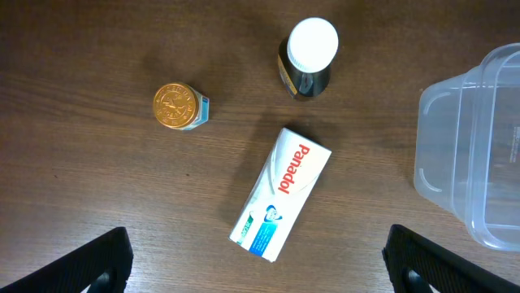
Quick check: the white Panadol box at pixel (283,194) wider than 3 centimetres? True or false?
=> true
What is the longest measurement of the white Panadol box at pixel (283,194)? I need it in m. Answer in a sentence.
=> The length of the white Panadol box at pixel (283,194) is about 0.120 metres.
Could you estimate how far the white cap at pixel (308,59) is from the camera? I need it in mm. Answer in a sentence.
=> The depth of the white cap at pixel (308,59) is 165 millimetres.
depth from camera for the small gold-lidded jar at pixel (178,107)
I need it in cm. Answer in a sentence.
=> The range from the camera to the small gold-lidded jar at pixel (178,107) is 22.7 centimetres.
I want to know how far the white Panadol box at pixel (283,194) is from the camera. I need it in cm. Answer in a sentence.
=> The white Panadol box at pixel (283,194) sits 24.7 centimetres from the camera.
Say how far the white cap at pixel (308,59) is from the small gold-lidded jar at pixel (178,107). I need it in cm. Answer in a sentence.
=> The distance from the white cap at pixel (308,59) to the small gold-lidded jar at pixel (178,107) is 12.0 centimetres.
